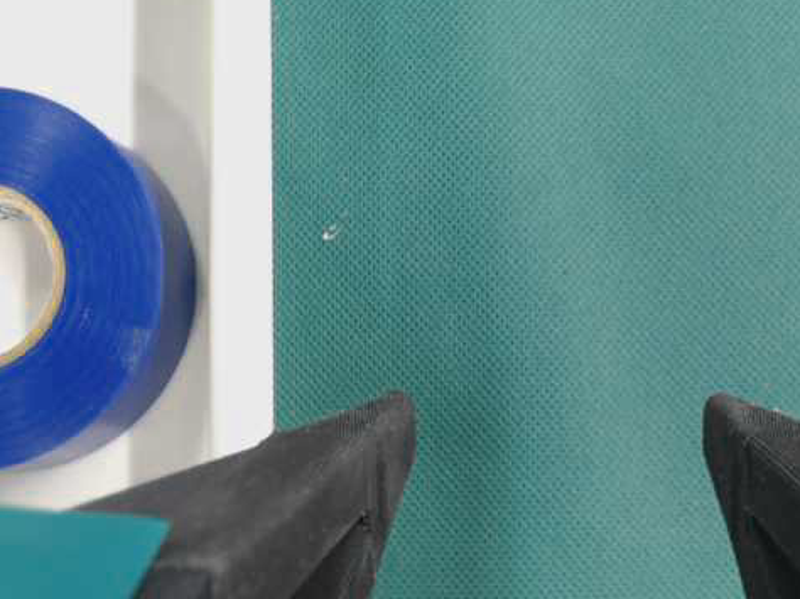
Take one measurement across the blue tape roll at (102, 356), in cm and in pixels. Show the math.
True size ≈ 6.2 cm
Edge pixels: (97, 129), (97, 446)
Apparent size = 446 - 129 = 317 px
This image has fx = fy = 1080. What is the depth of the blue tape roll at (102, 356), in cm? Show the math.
Depth = focal length × true size / apparent size = 1080 × 6.2 / 317 = 21.1 cm
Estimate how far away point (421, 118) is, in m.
0.23
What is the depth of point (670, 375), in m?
0.22
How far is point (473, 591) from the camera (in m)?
0.22
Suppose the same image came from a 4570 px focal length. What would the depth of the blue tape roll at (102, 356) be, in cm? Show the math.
Depth = focal length × true size / apparent size = 4570 × 6.2 / 317 = 89.4 cm
